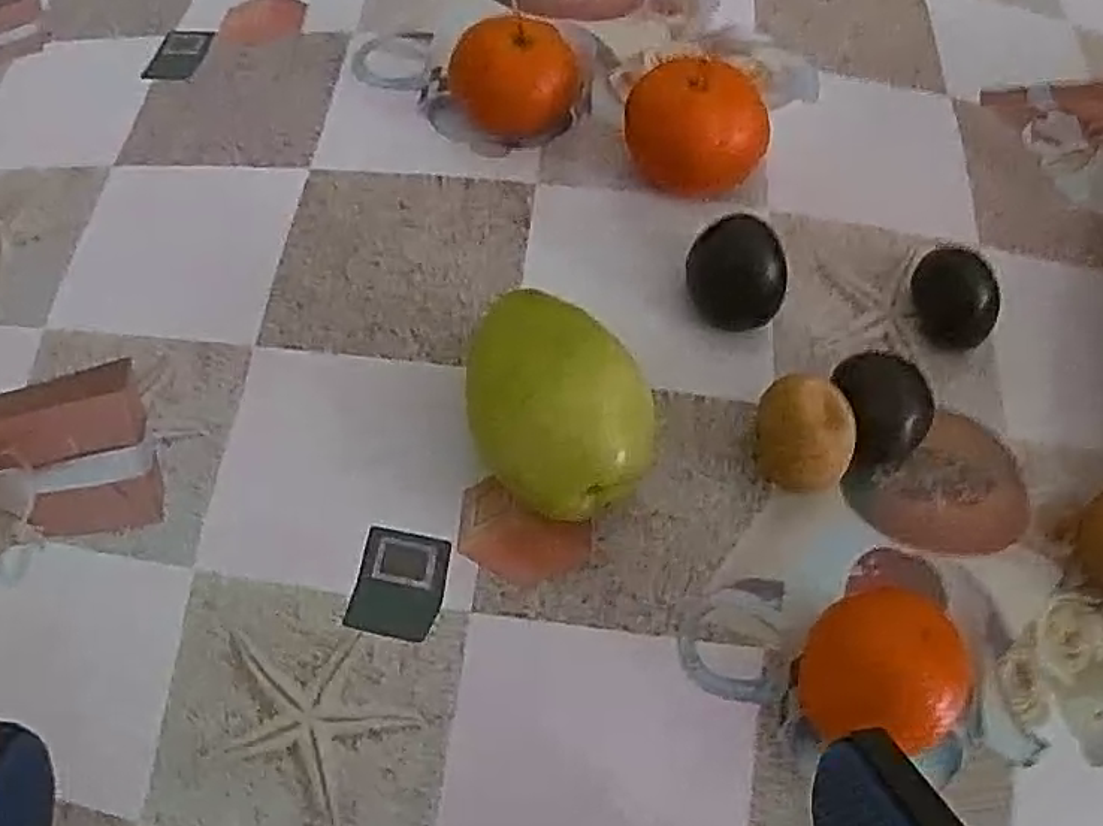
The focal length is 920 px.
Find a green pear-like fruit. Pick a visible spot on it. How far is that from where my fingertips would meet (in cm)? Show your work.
Where the fingertips would meet: pixel (423, 698), depth ~ 13.1 cm
Green pear-like fruit: pixel (562, 415), depth ~ 18.6 cm
Forward = object depth - fingertip depth = 18.6 - 13.1 = 5.5 cm
Right of the fingertips ~ 2.8 cm
Down from the fingertips ~ -4.4 cm
Distance = sqrt(forward**2 + right**2 + down**2) = sqrt(5.5**2 + 2.8**2 + (-4.4)**2) = 7.6 cm
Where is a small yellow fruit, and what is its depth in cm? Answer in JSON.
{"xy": [803, 415], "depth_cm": 19.3}
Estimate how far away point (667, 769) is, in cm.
18.7
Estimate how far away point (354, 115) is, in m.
0.270
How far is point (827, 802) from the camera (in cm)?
10.5
